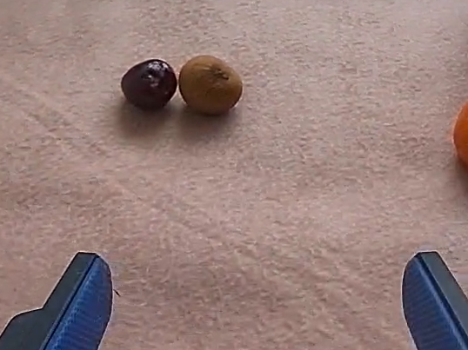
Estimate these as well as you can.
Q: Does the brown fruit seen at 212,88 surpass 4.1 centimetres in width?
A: no
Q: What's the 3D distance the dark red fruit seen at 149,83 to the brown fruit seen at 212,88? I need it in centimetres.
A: approximately 2.7 centimetres
